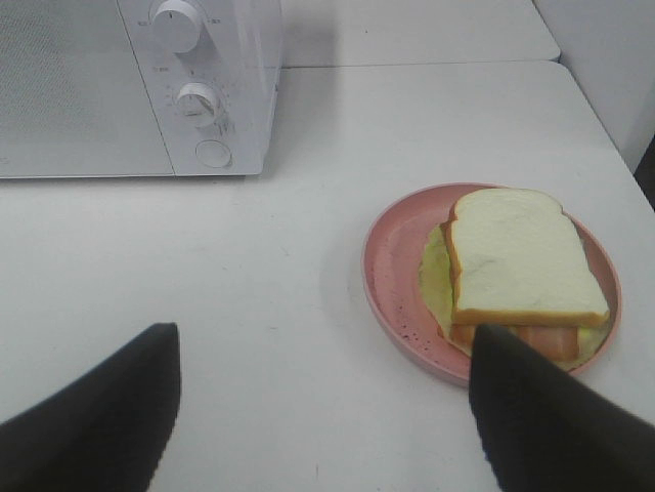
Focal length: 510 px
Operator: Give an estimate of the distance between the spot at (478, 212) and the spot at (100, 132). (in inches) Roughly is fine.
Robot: Around 14 in.
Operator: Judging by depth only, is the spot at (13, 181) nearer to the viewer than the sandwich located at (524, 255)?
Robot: No.
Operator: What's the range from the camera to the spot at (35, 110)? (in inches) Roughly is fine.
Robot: Around 19 in.
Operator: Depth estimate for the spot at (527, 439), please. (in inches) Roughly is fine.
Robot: Around 4 in.
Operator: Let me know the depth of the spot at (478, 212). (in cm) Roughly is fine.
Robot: Around 44 cm.
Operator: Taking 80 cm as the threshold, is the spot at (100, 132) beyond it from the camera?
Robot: No.
